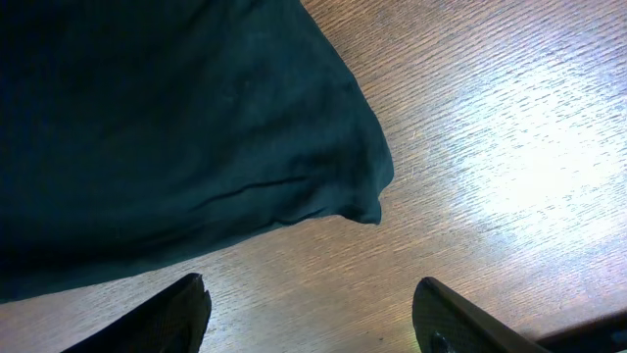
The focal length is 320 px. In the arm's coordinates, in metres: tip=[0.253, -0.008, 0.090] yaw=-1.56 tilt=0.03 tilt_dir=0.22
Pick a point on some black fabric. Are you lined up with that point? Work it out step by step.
Black fabric: at (192, 135)
Spot straight below the gripper: (312, 171)
Error right in the picture ≈ -0.067 m
Error up in the picture ≈ 0.021 m
Picture right, in the arm's axes = (cos(yaw), sin(yaw)) = (cos(-1.56), sin(-1.56)) = (0.011, -1.000)
Picture up, in the arm's axes = (-sin(yaw), cos(yaw)) = (1.000, 0.011)
Move = error right × picture right + error up × picture up = -0.067 × (0.011, -1.000) + 0.021 × (1.000, 0.011) = (0.020, 0.067) m
Goal = tip + move = (0.253, -0.008) + (0.020, 0.067) = (0.273, 0.059) m
Distance to move = √(0.020² + 0.067²) = 0.070 m
Lined up (within 0.02 m)? 0.070 ≥ 0.02, so no
